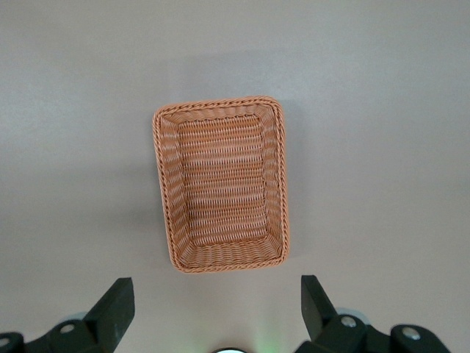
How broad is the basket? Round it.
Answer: That'd be about 0.24 m.
